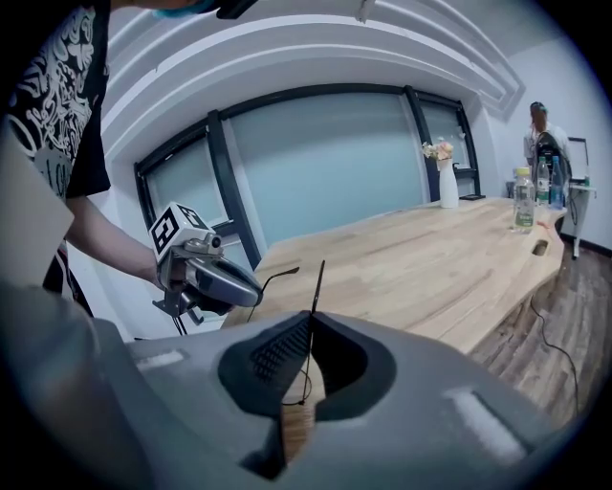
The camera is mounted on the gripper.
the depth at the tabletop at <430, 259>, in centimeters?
25.2cm or so.
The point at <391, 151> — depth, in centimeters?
That's 102.4cm.
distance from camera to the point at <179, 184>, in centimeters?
Estimated at 95.6cm.
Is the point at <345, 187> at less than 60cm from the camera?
Nope
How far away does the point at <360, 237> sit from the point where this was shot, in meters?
0.509m, roughly.
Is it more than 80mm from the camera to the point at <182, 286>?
Yep
